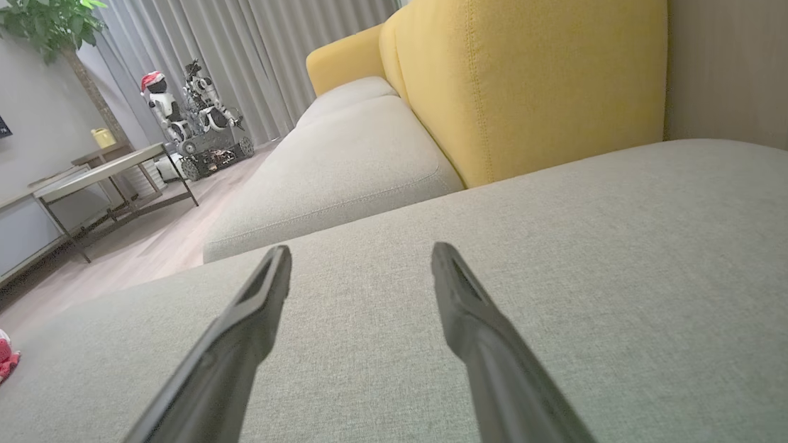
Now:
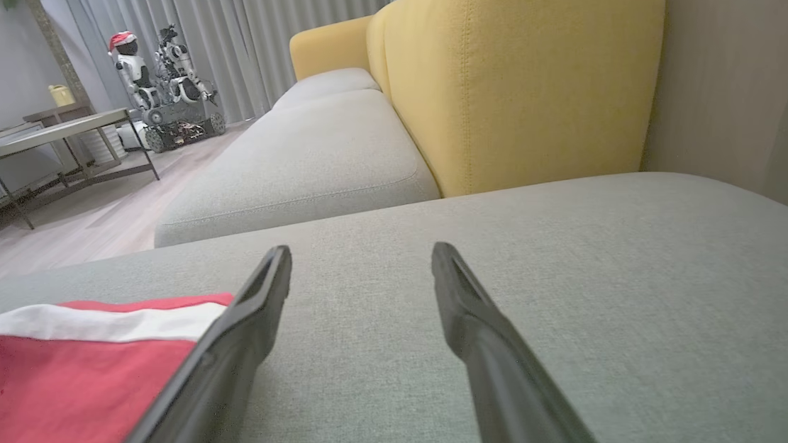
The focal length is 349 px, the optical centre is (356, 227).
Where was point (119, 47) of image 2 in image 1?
[150, 87]
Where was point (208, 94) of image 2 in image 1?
[235, 120]
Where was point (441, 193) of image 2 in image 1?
[464, 185]
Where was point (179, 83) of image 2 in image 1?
[207, 113]
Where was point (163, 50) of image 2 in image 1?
[190, 84]
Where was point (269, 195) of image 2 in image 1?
[302, 206]
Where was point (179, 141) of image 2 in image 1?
[212, 167]
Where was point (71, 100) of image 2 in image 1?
[112, 141]
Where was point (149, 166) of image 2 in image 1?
[188, 194]
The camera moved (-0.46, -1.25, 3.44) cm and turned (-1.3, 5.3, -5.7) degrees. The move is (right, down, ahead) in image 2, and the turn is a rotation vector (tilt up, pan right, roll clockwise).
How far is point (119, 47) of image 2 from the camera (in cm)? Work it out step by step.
In image 1: (150, 87)
Lens distortion: small
Corrected for the turn = (150, 87) rotated by (1.3, -5.3, 5.7) degrees = (118, 46)
Parallax in x = 118 - 119 = -1 px, too small to triangulate
Depth ≈ 313.0 cm
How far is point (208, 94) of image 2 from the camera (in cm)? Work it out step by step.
In image 1: (235, 120)
Lens distortion: small
Corrected for the turn = (235, 120) rotated by (1.3, -5.3, 5.7) degrees = (209, 94)
Parallax in x = 209 - 208 = 1 px, too small to triangulate
Depth ≈ 320.7 cm
